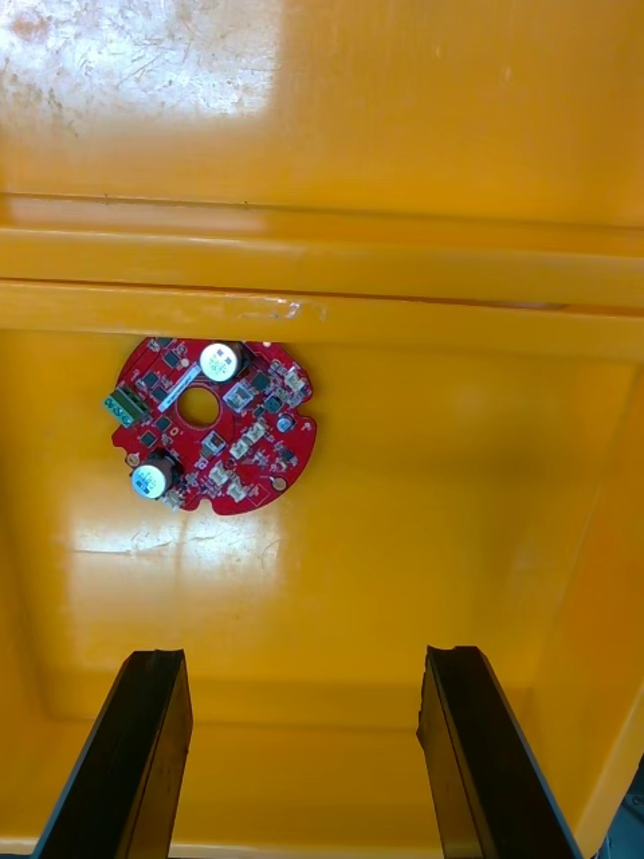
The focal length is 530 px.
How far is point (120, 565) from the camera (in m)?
0.278
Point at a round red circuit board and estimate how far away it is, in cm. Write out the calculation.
Pixel: (213, 426)
Opposite edges: (118, 423), (315, 432)
Apparent size = √((315 - 118)² + (432 - 423)²) = 197 px
Physical size ≈ 8.5 cm
Depth = focal length × physical size / apparent size = 530 × 8.5 / 197 = 22.9 cm
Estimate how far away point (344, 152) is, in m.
0.199
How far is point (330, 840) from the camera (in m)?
0.287
